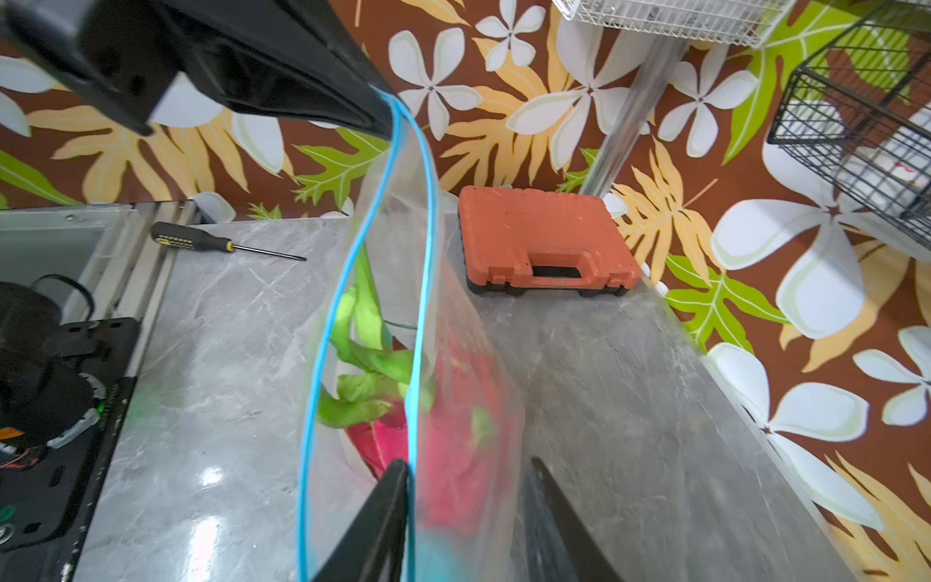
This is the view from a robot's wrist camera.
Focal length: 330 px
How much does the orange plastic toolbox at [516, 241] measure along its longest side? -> about 266 mm
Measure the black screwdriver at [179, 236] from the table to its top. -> about 26 mm
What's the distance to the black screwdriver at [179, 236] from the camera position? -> about 435 mm
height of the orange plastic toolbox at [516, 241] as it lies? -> about 59 mm
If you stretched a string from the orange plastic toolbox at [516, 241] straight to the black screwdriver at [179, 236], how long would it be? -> about 463 mm
